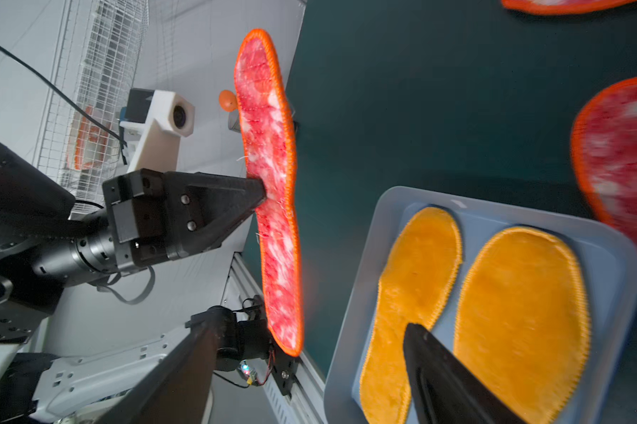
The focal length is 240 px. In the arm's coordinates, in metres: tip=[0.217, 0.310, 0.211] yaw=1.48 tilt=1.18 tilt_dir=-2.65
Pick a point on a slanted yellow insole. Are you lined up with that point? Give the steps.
Slanted yellow insole: pixel (425, 257)
Where the gripper would land, going straight down: (483, 332)
Gap right in the image ~ -0.036 m
Gap up in the image ~ 0.063 m
Image right, in the arm's axes = (cos(yaw), sin(yaw)) = (cos(1.48), sin(1.48)) = (0.091, 0.996)
Image up, in the arm's axes = (-sin(yaw), cos(yaw)) = (-0.996, 0.091)
Move = gap right * image right + gap up * image up = -0.036 * (0.091, 0.996) + 0.063 * (-0.996, 0.091) = (-0.066, -0.030) m
New position = tip + move = (0.217, 0.310) + (-0.066, -0.030) = (0.151, 0.280) m
Distance to move = sqrt((-0.066)**2 + (-0.030)**2) = 0.072 m
Lined up (within 0.02 m)? 0.072 >= 0.02, so no
